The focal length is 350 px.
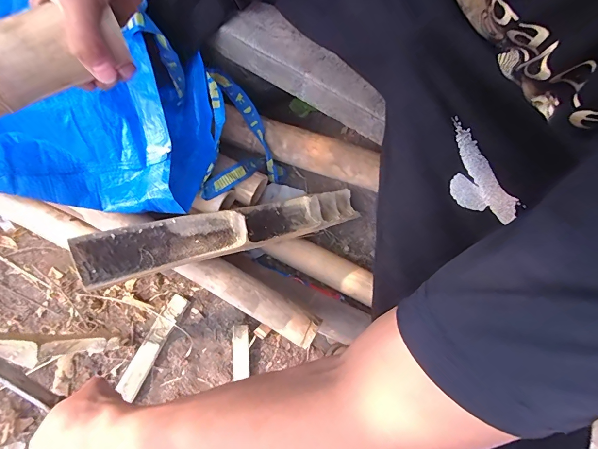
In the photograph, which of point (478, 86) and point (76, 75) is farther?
point (478, 86)

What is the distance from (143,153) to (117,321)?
0.360 metres

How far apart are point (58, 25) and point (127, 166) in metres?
0.357

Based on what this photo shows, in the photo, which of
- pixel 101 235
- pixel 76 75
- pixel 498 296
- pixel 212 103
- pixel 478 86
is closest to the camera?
pixel 498 296

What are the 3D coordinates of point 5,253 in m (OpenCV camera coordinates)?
(-0.633, 0.062, 0.760)

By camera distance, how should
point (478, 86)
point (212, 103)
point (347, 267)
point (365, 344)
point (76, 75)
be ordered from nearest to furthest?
point (365, 344), point (76, 75), point (478, 86), point (212, 103), point (347, 267)

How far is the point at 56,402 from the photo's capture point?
1.228 feet

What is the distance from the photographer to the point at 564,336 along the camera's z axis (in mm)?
128

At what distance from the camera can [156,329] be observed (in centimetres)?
71.4

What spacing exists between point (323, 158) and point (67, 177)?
1.509 feet

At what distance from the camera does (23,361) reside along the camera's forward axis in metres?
0.462

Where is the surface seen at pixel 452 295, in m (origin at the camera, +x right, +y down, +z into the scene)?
(0.070, 0.032, 0.162)

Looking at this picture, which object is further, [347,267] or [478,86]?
[347,267]

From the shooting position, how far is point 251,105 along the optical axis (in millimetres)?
716

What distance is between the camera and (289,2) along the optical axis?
0.477 m

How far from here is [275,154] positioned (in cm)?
74.4

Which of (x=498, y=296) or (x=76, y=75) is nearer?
(x=498, y=296)

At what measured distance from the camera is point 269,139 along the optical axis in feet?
2.379

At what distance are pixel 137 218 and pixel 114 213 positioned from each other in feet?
0.143

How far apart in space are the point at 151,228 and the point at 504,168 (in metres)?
0.501

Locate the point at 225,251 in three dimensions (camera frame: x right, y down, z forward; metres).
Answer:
(-0.123, 0.046, 0.597)

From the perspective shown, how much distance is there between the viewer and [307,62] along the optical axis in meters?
0.579

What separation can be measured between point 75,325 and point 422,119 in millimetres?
744
